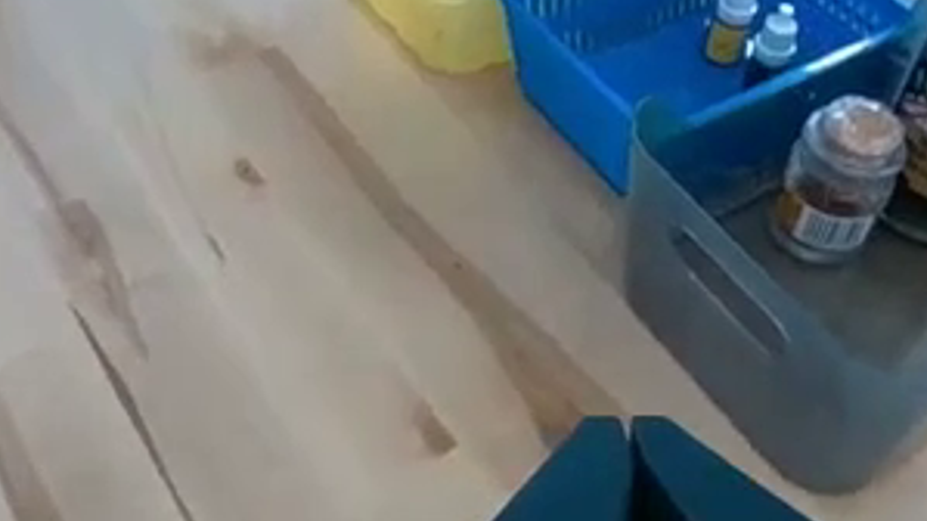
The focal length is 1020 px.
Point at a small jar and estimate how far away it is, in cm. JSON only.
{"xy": [851, 150], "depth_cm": 36.9}
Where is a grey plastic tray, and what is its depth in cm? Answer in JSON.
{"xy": [838, 351], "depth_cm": 28.5}
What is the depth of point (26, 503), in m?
0.32
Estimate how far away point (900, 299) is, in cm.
40.5
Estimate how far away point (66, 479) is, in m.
0.33
